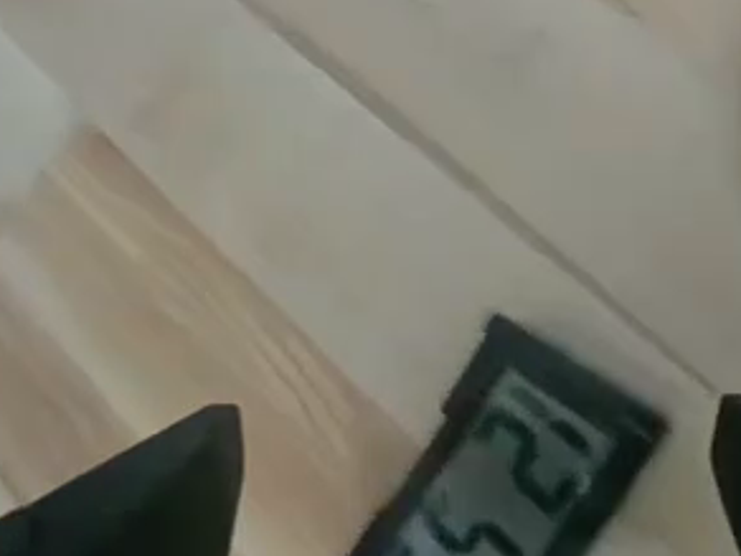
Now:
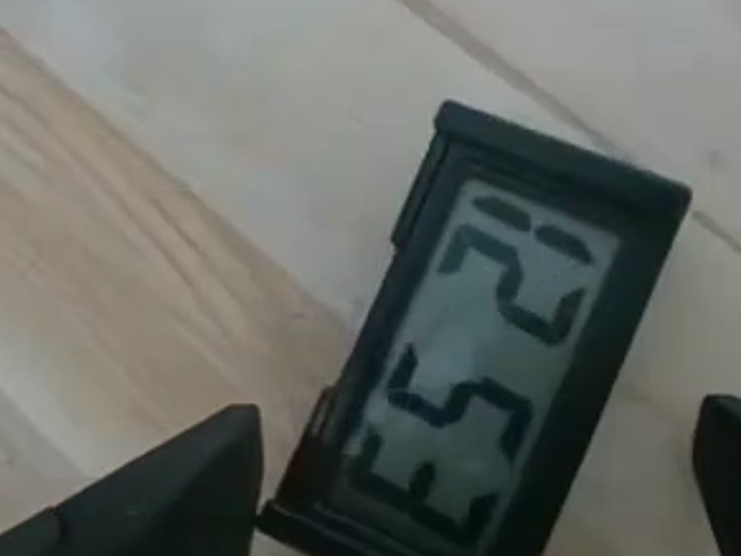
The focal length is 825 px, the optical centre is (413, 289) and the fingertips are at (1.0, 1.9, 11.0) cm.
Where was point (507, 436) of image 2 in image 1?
out of view
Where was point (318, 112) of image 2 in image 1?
[404, 287]
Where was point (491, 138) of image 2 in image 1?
[523, 348]
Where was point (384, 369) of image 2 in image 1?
[424, 500]
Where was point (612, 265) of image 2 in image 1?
[605, 461]
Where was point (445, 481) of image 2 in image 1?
out of view
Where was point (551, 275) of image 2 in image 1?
[557, 458]
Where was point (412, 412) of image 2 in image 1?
[438, 538]
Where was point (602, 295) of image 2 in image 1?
[592, 483]
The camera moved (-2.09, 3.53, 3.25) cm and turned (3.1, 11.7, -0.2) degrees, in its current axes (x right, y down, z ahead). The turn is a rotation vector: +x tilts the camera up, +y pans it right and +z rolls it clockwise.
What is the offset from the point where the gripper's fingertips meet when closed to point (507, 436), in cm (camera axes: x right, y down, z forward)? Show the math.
Match in image 1: out of view, so can't triangulate
Depth by eye ≈ 10.7 cm
Right of the camera = (x − centre x) × depth / focal length = (507 − 413) × 10.7 / 825 = 1.2 cm
Down from the camera = (y − centre y) × depth / focal length = (436 − 289) × 10.7 / 825 = 1.9 cm
From the fingertips = (right, down, depth) − fingertips = (1.2, 1.9, 10.7) − (1.0, 1.9, 11.0) = (0.2, 0.0, -0.3) cm
If I closed now, would that point be between the fingertips? yes
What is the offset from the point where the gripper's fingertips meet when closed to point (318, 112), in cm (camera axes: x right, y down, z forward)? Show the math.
Match in image 1: (404, 287)
Lens distortion: small
Corrected for the turn = (404, 287) rotated by (-3.1, -11.7, 0.2) degrees = (233, 332)
Parallax in y = 332 − 112 = 220 px
Pixels from centre = 332 − 289 = 43 px
Depth = (focal length × move down − pixels from centre × move ahead) / parallax = (825 × 3.53 − 43 × 3.25) / 220 = (2912.25 − 139.75) / 220 = 2772.5 / 220 = 12.6 cm
Right of the camera = (x − centre x) × depth / focal length = (318 − 413) × 12.6 / 825 = -1.5 cm
Down from the camera = (y − centre y) × depth / focal length = (112 − 289) × 12.6 / 825 = -2.7 cm
From the fingertips = (right, down, depth) − fingertips = (-1.5, -2.7, 12.6) − (1.0, 1.9, 11.0) = (-2.5, -4.6, 1.6) cm
If I closed now, would that point be between the fingertips? no
